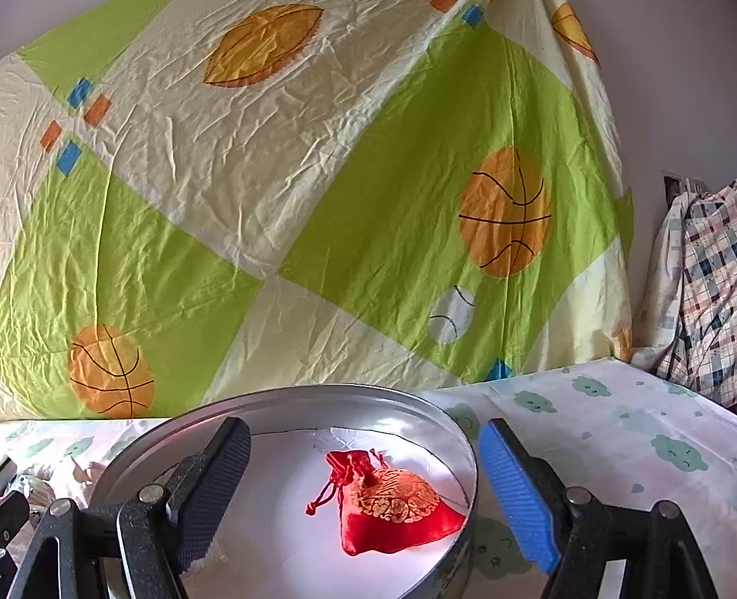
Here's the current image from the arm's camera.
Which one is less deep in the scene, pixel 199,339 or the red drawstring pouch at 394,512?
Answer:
the red drawstring pouch at 394,512
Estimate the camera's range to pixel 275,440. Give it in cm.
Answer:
32.4 cm
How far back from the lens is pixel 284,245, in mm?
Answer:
373 mm
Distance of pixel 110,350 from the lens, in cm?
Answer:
35.5 cm
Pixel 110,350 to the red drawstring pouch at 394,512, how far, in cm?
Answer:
39.3 cm
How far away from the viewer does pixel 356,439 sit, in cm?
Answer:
31.9 cm
